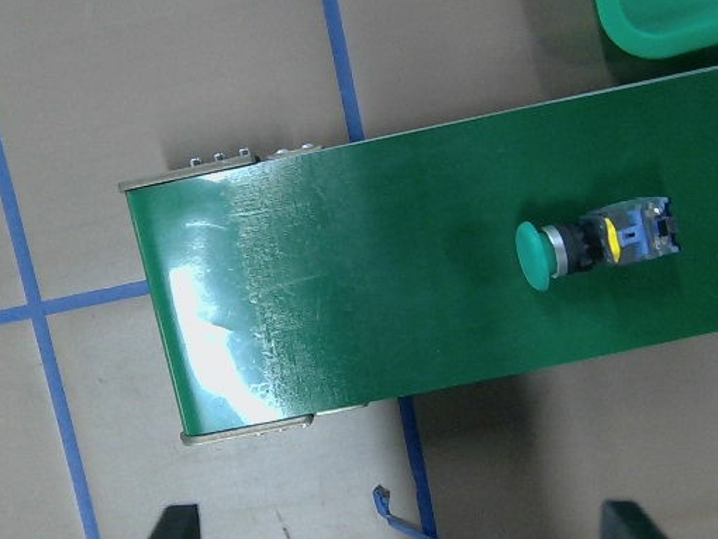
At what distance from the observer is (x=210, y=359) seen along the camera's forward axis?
38.0cm

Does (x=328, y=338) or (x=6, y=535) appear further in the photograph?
(x=6, y=535)

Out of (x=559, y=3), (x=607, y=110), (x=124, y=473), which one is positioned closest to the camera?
(x=607, y=110)

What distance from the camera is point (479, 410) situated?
45.8 cm

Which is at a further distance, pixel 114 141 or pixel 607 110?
pixel 114 141

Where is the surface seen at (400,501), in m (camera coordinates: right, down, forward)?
(0.030, 0.166, 0.466)

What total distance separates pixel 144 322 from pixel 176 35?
19.5 cm

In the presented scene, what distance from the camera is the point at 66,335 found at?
45.1 cm

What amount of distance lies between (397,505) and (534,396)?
125 millimetres

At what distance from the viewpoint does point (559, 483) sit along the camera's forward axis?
1.522 ft

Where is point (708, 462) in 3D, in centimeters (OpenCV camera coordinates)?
(24.8, 13.7, 46.2)

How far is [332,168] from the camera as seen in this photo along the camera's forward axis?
0.368 meters

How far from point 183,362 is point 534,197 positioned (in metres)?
0.224

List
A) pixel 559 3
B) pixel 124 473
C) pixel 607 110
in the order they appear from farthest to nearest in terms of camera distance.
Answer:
pixel 124 473, pixel 559 3, pixel 607 110

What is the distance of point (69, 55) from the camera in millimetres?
431

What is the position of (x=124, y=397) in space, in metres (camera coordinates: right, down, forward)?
(-0.165, 0.090, 0.457)

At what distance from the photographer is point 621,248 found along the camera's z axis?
334 millimetres

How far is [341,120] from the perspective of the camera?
43.6cm

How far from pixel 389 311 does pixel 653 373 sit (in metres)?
0.209

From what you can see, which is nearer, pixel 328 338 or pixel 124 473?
pixel 328 338

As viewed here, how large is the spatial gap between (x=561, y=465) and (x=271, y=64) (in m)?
0.343

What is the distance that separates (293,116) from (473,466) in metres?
0.274

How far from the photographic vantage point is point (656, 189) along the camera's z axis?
14.57 inches
